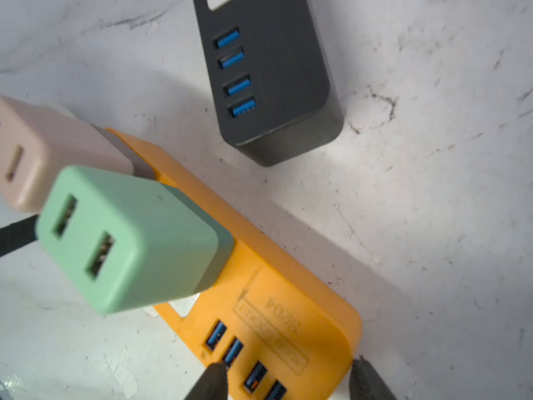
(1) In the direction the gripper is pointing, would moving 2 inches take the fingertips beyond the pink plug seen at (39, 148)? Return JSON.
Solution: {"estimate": true}
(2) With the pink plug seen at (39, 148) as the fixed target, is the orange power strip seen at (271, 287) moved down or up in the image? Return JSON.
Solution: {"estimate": "up"}
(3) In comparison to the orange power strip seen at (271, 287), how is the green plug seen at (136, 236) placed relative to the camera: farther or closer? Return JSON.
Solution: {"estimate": "closer"}
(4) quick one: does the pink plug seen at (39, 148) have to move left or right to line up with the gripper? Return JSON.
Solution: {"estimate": "right"}
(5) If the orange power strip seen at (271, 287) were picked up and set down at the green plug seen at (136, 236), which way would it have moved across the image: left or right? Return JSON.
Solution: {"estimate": "left"}
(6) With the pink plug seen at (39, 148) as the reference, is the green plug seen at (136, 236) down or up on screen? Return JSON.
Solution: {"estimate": "down"}
